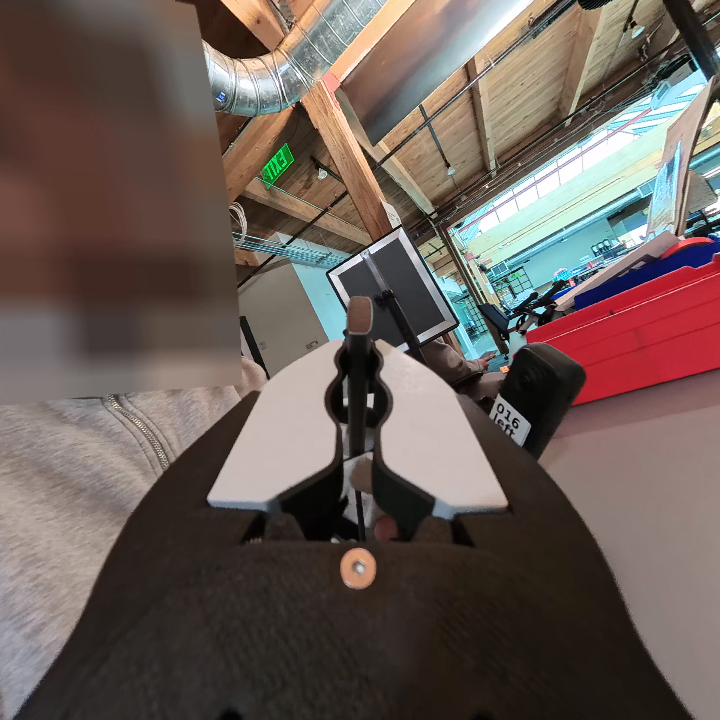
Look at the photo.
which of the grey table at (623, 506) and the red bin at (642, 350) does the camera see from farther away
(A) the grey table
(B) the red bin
(B) the red bin
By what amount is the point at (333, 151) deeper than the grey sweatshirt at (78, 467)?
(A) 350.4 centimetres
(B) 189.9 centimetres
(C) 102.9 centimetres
(B) 189.9 centimetres
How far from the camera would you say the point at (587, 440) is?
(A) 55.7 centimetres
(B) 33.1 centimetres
(B) 33.1 centimetres
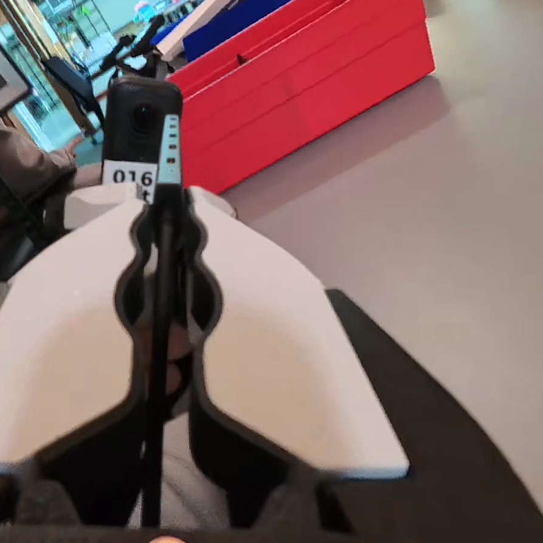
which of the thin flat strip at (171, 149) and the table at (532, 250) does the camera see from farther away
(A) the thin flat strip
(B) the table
(B) the table
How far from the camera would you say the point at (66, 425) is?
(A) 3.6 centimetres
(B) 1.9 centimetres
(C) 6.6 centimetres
(C) 6.6 centimetres
